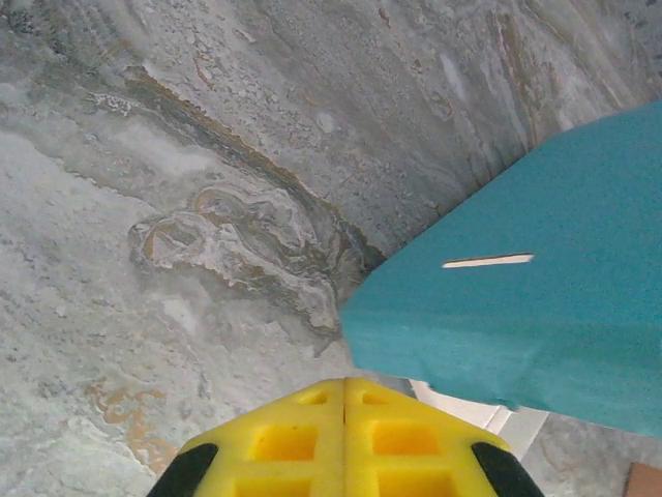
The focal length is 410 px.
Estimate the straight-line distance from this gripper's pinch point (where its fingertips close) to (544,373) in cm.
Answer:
5.7

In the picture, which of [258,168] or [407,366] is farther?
[258,168]

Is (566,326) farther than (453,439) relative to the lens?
Yes

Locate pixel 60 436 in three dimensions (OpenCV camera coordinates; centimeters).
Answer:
(-9.4, 6.4, 13.7)

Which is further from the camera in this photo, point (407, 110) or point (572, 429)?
point (572, 429)

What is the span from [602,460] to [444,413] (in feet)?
1.32

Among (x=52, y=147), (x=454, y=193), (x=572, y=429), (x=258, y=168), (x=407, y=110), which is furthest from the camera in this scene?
(x=572, y=429)

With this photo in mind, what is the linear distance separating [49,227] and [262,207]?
0.265ft

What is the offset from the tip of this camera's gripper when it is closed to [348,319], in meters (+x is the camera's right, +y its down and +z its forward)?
(0.004, -0.004, 0.087)

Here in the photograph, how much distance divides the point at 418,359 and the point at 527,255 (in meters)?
0.05

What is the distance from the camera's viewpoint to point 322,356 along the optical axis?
0.652ft

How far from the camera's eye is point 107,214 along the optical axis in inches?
5.83

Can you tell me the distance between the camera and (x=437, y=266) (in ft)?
0.56

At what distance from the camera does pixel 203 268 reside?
168 millimetres

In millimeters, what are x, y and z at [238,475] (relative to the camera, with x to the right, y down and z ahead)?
(-14, 32, 57)

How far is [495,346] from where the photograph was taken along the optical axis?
0.12m

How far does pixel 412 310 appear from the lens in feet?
0.48

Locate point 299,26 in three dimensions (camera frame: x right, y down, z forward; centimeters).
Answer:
(-1.8, -11.1, 20.0)

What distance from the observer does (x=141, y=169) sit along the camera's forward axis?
15.6cm

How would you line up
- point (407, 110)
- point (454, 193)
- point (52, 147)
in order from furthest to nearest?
1. point (454, 193)
2. point (407, 110)
3. point (52, 147)

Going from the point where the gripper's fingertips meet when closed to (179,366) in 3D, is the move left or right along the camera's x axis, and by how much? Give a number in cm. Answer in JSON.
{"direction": "left", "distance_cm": 6.3}

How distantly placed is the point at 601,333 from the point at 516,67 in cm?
28.4

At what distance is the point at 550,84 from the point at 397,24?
180 mm

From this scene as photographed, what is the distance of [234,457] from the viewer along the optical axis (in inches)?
2.35

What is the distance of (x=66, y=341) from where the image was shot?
0.14 meters

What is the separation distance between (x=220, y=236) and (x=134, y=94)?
6.4 cm

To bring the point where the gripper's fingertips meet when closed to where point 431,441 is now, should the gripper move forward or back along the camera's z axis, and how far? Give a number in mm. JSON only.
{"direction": "back", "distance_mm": 26}
